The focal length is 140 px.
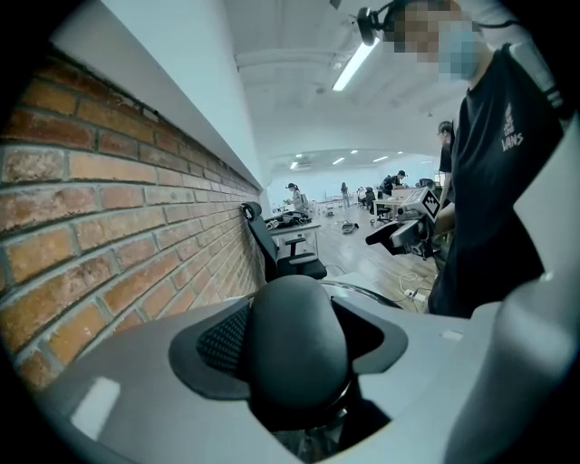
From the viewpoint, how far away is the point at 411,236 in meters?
0.230

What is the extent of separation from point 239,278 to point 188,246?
481 millimetres

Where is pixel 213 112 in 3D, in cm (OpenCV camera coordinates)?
(-27.9, -43.2, 36.7)

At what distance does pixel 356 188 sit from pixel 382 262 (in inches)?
160.75

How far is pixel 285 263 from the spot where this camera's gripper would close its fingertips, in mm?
1352

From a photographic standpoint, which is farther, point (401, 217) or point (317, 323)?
point (401, 217)

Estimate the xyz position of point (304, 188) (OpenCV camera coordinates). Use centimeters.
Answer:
(60.7, -172.4, 531.7)

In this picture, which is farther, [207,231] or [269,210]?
[269,210]

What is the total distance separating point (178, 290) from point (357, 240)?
3385mm

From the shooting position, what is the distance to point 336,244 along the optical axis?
121.73 inches

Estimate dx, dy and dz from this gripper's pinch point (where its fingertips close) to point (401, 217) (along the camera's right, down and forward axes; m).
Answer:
(0.284, -0.090, 0.190)

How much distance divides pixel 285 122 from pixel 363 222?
3.666 meters

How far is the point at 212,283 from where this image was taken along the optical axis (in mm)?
480

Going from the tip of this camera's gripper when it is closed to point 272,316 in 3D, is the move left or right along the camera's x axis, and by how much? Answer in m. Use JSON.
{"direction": "left", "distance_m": 0.021}

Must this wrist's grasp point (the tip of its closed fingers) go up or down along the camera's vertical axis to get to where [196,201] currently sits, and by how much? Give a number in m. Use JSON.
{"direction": "up", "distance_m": 0.170}

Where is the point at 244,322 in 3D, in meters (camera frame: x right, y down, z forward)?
(-0.036, 0.072, 0.093)

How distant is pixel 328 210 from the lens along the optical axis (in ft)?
17.710

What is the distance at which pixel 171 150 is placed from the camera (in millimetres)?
329

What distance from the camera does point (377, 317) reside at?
65 millimetres

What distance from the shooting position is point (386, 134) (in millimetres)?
2564

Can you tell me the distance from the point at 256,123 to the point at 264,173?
1.040m

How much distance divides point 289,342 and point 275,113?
10.452 feet

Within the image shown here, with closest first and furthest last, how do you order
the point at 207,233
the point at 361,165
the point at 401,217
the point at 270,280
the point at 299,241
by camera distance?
1. the point at 401,217
2. the point at 207,233
3. the point at 270,280
4. the point at 299,241
5. the point at 361,165

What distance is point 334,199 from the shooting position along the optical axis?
5322 millimetres

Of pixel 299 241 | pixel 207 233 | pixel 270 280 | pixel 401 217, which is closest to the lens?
pixel 401 217

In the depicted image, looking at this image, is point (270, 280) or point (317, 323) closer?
point (317, 323)

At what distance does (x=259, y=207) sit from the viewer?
1.351 metres
